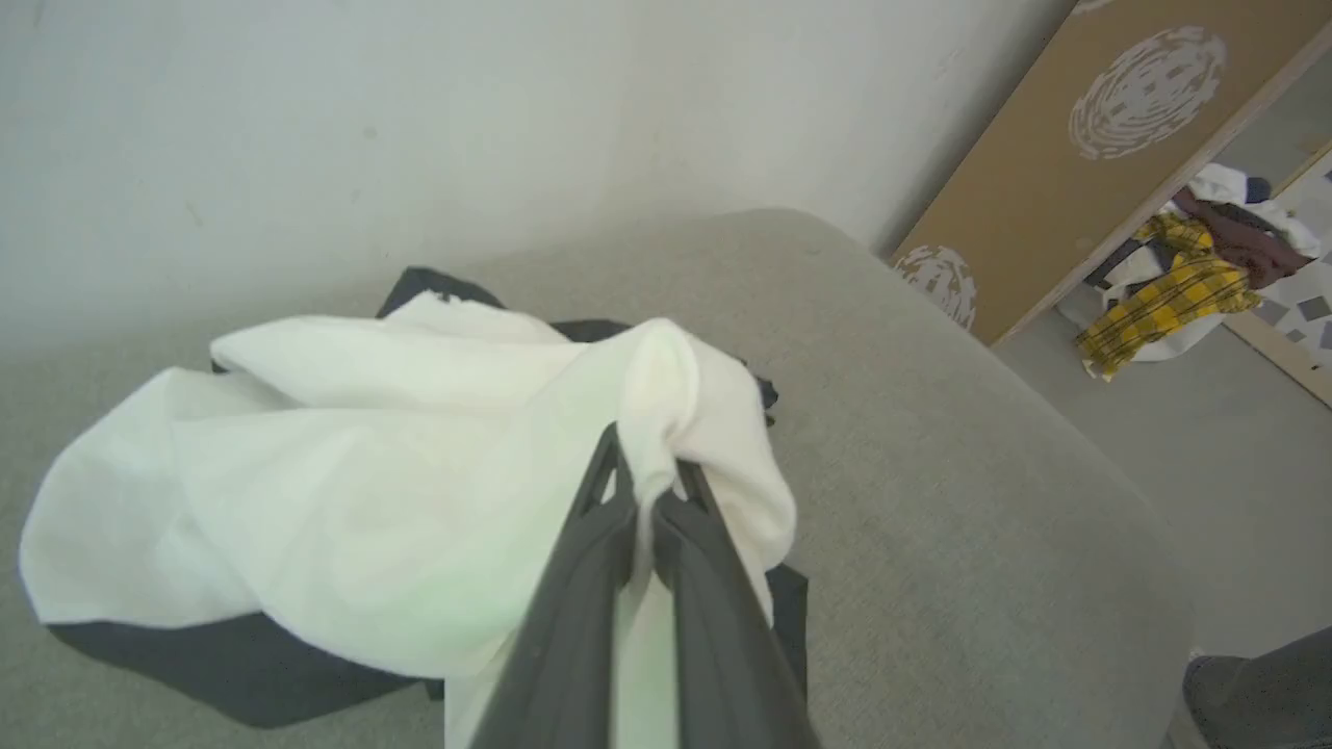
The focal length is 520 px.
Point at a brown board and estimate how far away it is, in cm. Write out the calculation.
Position in the image: (1093, 155)
Opposite edges: (1038, 61), (1163, 183)
Size in pixels = √((1163 - 1038)² + (183 - 61)²) = 175 px
True size ≈ 24.6 cm
Distance = focal length · true size / size in pixels = 520 · 24.6 / 175 = 73.1 cm
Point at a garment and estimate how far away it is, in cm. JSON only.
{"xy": [365, 490], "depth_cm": 17.1}
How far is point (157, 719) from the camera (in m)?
0.163
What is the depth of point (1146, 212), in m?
0.727
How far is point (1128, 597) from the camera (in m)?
0.318
